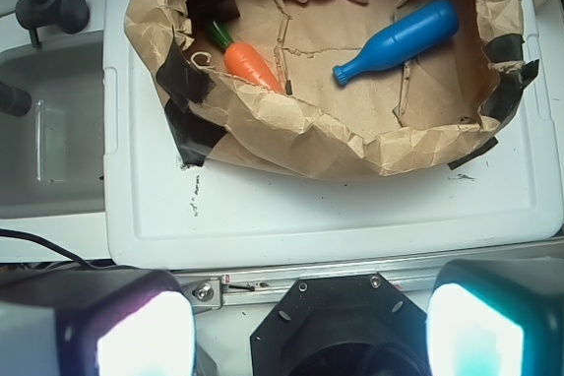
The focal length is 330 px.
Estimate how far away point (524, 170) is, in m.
0.27
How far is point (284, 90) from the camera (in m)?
0.29
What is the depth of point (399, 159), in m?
0.17
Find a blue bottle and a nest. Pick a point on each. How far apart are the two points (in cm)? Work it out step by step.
Blue bottle: at (399, 41), depth ≈ 26.2 cm
Nest: at (325, 136), depth ≈ 17.0 cm
Offset in the image plane ≈ 11.2 cm
Depth offset = 26.2 - 17.0 = 9.2 cm
Distance = √(offset in the image plane² + depth offset²) = √(11.2² + 9.2²) = 14.5 cm
